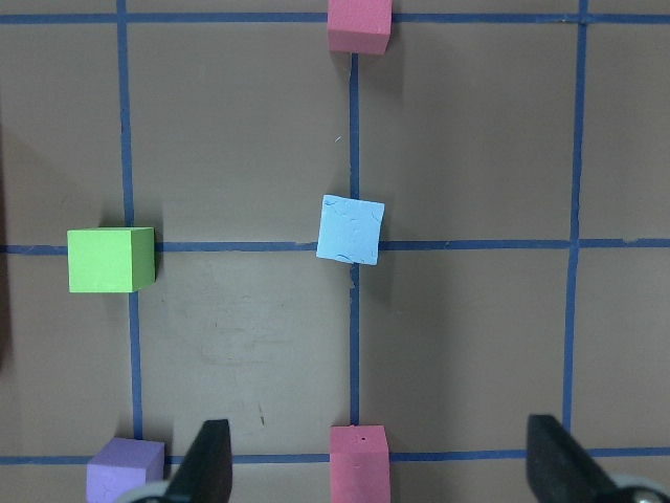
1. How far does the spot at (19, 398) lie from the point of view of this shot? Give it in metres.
0.524 metres
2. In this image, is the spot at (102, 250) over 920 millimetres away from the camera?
no
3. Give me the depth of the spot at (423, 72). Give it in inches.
19.8 inches
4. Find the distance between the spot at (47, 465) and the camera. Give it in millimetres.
530 millimetres
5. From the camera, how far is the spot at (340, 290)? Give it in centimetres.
52.1 centimetres
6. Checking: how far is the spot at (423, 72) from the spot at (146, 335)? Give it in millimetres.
404 millimetres
